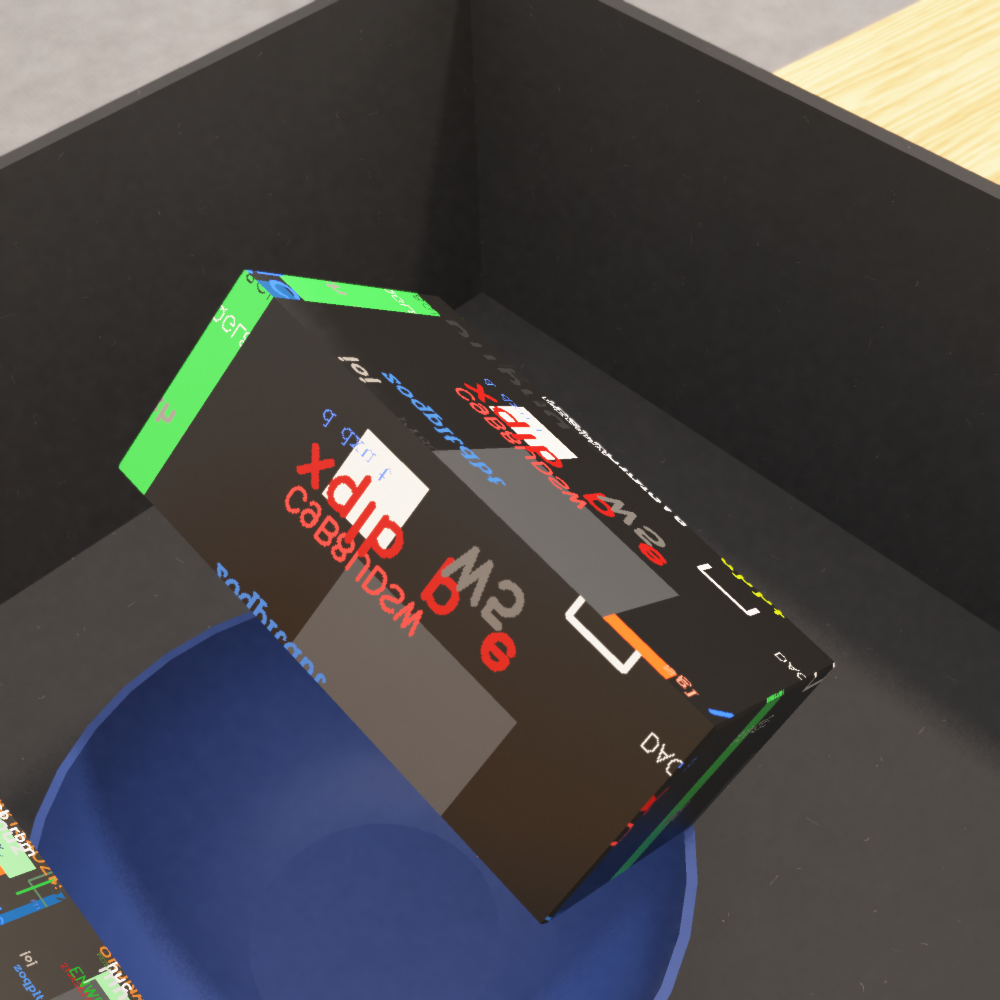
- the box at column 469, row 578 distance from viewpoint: 356 mm
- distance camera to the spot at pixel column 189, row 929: 470 mm
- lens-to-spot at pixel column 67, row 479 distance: 558 mm
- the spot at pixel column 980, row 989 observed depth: 461 mm
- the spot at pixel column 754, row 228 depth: 529 mm
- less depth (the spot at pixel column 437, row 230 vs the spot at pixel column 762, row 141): the spot at pixel column 762, row 141
